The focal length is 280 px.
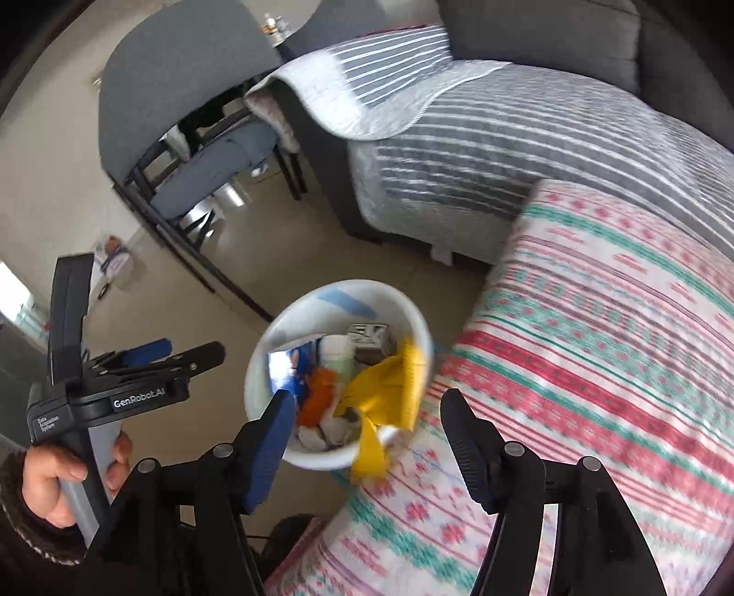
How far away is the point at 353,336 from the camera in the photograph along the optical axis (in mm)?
327

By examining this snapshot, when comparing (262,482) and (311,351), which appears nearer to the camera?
(262,482)

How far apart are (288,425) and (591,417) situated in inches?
7.27

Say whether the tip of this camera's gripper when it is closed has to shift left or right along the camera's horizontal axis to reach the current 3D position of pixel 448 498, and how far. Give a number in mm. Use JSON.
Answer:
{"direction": "right", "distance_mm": 48}

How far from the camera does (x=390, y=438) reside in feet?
0.618

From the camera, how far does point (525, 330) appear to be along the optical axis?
0.613 ft

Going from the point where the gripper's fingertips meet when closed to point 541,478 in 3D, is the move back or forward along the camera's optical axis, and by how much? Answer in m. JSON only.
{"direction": "back", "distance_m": 0.072}

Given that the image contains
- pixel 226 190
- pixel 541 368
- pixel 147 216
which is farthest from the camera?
pixel 226 190

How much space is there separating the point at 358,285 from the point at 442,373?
0.436ft

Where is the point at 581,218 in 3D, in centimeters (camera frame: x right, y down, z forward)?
(21.1, -10.4, 20.9)

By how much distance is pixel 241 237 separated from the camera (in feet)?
3.555

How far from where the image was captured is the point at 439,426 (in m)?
0.176

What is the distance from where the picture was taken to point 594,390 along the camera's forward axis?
0.146 metres

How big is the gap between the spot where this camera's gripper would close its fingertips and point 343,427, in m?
0.154

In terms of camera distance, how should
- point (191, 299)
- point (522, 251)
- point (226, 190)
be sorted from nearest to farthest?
point (522, 251) → point (191, 299) → point (226, 190)

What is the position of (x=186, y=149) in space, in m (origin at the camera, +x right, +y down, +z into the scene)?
(-1.335, -1.270, 1.460)

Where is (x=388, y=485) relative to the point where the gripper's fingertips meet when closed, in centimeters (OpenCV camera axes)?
(1.2, 7.2, 3.6)

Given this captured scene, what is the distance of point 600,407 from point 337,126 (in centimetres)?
51.6

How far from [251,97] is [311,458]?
2.135 ft

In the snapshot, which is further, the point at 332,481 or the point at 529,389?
the point at 332,481

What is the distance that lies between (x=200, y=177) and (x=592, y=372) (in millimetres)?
713

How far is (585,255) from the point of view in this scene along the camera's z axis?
0.195m

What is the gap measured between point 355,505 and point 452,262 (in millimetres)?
495

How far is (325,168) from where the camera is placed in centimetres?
58.6

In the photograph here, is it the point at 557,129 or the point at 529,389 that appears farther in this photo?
the point at 557,129

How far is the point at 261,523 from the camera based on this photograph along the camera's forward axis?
0.459 meters

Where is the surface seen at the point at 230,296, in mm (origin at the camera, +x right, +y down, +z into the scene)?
(-469, -89, 876)
